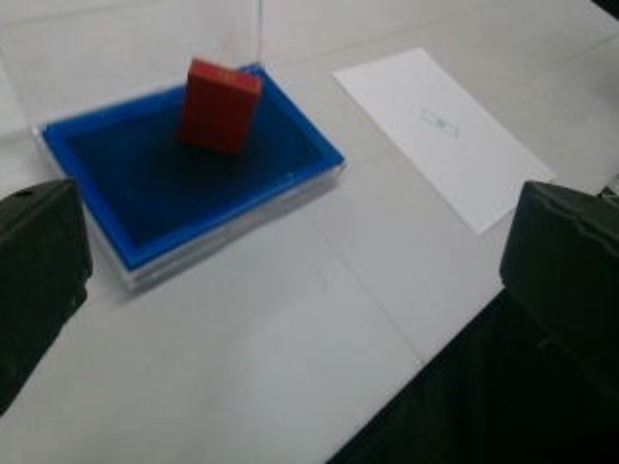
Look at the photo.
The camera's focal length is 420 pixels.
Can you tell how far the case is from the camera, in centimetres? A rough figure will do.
25 cm
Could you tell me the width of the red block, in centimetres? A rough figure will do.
3 cm
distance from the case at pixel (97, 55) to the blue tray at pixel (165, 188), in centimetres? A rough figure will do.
11 cm
